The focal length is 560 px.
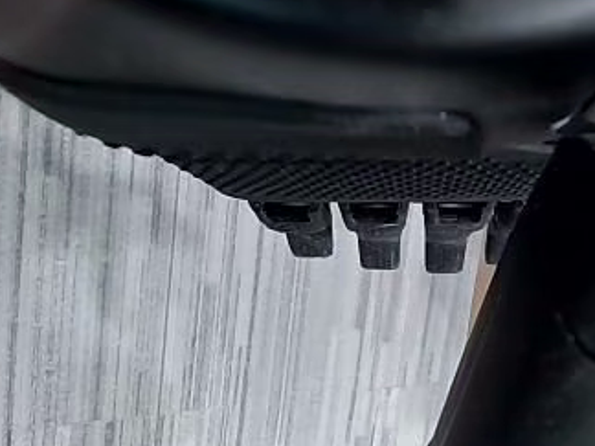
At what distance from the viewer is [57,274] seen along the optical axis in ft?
2.134

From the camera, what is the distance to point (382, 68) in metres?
0.054

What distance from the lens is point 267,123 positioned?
6.5cm

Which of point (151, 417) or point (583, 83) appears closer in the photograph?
point (583, 83)

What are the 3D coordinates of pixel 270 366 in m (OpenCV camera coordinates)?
(-0.041, 0.220, 0.862)

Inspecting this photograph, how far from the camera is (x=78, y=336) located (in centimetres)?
66.8

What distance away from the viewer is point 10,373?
24.60 inches

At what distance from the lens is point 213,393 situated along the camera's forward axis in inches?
31.15

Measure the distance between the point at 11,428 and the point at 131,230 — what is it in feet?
0.788

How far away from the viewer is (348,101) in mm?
59

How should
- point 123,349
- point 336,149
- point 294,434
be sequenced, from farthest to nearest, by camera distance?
point 294,434 > point 123,349 > point 336,149

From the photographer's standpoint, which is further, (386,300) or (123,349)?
(386,300)

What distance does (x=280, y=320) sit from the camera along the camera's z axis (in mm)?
867

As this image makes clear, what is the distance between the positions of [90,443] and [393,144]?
713mm

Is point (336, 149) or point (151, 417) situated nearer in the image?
point (336, 149)

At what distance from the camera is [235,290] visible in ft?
2.649

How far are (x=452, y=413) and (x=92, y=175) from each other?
65.3cm

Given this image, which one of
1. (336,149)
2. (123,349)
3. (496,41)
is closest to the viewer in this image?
(496,41)

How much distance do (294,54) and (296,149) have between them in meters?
0.018

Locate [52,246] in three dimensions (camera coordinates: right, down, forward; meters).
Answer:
(-0.245, 0.030, 0.647)

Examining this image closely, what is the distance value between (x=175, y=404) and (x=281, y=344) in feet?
0.614

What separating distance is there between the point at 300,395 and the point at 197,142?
34.91 inches

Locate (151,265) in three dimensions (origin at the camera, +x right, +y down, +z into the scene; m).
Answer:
(-0.169, 0.054, 0.721)
